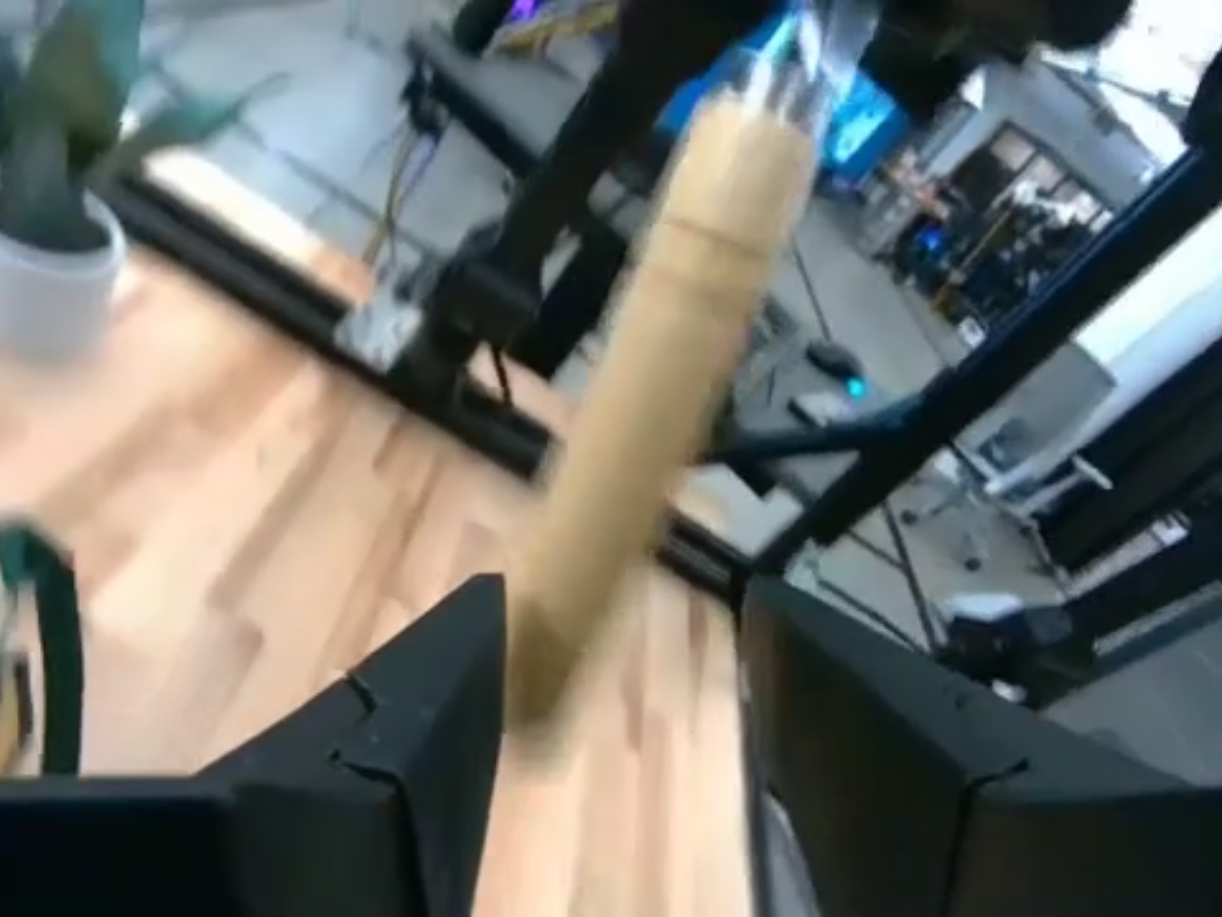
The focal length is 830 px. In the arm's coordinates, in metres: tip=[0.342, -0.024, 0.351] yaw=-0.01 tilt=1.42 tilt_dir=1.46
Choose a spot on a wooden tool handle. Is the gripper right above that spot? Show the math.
Wooden tool handle: pixel (675, 380)
Where the gripper would land: (629, 611)
Error right in the image ~ -0.011 m, ignoring height (the point only appears right of the landing spot because of the viewpoint)
Error up in the image ~ 0.013 m
Image right, in the arm's axes = (cos(yaw), sin(yaw)) = (cos(-0.01), sin(-0.01)) = (1.000, -0.010)
Image up, in the arm's axes = (-sin(yaw), cos(yaw)) = (0.010, 1.000)
Move = error right * image right + error up * image up = -0.011 * (1.000, -0.010) + 0.013 * (0.010, 1.000) = (-0.011, 0.013) m
New position = tip + move = (0.342, -0.024) + (-0.011, 0.013) = (0.331, -0.011) m
Distance to move = sqrt((-0.011)**2 + 0.013**2) = 0.017 m
Lined up (within 0.02 m)? 0.017 < 0.02, so yes
